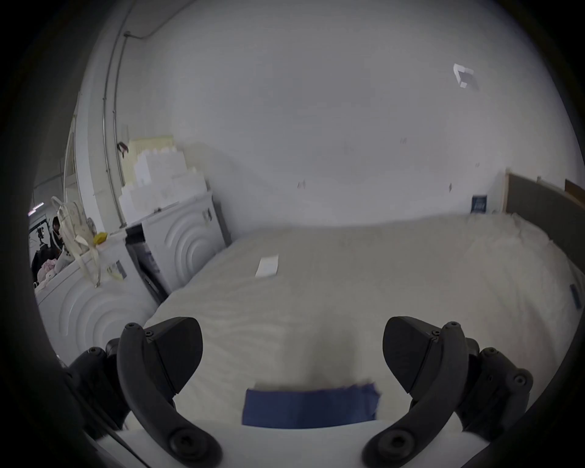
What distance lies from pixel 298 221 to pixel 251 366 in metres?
0.902

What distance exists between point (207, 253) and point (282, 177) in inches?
26.03

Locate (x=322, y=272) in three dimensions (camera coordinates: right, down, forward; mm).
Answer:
(107, 138, 615)

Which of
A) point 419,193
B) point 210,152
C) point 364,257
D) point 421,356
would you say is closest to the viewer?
point 421,356

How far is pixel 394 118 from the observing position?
0.714 meters

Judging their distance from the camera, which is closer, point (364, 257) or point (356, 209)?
point (364, 257)

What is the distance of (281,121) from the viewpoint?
87.9 cm

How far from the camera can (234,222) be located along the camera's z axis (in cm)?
124.6

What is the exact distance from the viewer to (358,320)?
389 mm

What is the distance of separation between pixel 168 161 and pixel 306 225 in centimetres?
93.9

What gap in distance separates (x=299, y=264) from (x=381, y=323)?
39.9 cm

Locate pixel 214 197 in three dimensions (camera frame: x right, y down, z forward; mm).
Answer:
(-588, -281, 1198)

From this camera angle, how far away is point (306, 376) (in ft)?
0.921

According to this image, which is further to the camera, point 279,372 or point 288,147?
point 288,147

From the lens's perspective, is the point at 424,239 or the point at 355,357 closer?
the point at 355,357

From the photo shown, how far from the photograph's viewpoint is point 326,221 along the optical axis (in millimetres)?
1069

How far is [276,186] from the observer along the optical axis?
1.056 m

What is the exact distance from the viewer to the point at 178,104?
93.4 cm

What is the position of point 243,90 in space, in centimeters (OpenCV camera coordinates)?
(-32.0, -92.7, 82.8)

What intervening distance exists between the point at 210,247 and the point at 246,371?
2.827 feet

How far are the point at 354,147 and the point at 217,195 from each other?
0.992 m

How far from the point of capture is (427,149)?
2.378ft

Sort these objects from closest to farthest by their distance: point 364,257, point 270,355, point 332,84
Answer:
1. point 270,355
2. point 364,257
3. point 332,84
